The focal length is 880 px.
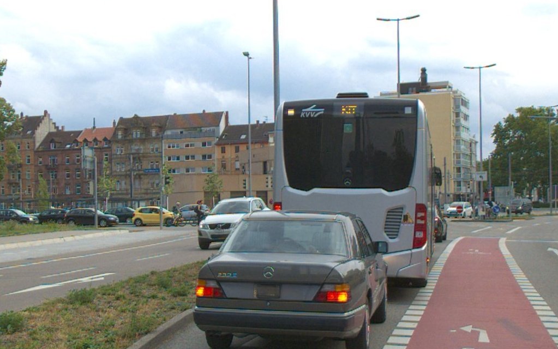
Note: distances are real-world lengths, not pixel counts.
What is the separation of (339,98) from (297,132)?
2.80 ft

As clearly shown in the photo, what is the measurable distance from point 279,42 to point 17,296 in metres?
12.1

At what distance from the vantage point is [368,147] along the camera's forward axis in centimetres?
1437

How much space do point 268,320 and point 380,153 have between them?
6554 mm

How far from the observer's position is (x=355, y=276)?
8.34m

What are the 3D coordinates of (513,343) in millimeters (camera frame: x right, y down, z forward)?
(2649, 1826, 10169)

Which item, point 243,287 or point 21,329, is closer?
point 243,287

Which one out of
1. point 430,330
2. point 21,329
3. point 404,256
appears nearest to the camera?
point 21,329

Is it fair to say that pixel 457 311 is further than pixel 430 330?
Yes

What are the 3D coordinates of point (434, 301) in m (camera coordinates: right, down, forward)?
(2.49, 1.96, 14.35)

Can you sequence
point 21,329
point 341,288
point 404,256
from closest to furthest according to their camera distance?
point 341,288 < point 21,329 < point 404,256

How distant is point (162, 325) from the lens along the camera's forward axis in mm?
10262

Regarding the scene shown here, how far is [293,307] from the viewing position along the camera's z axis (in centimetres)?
820

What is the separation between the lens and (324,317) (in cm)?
813

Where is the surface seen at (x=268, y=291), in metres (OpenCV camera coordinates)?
(-0.10, 1.06, 8.35)

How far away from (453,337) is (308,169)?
15.5 feet

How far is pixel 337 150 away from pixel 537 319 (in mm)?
4038

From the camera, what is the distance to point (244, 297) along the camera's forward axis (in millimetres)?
8373

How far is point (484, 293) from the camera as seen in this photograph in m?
15.9

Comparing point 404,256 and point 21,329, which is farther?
point 404,256

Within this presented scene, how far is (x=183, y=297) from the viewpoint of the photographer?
1333cm

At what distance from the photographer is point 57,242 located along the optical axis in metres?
37.2

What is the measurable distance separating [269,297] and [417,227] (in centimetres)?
639
